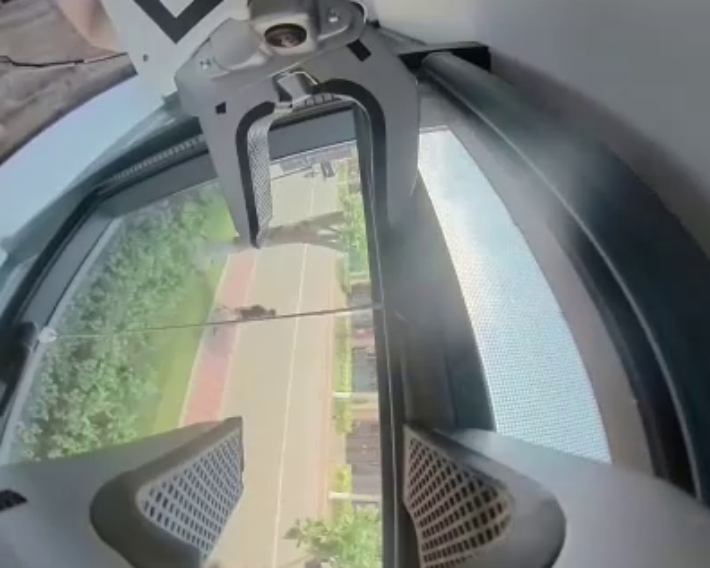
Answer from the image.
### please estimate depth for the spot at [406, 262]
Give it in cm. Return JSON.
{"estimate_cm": 14.4}

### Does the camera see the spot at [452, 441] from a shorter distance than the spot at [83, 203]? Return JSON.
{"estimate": true}

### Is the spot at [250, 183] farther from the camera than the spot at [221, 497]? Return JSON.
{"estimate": true}

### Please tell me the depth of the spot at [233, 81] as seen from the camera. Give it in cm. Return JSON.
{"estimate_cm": 10.5}

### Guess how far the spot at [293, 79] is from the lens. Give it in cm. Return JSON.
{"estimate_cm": 10.9}

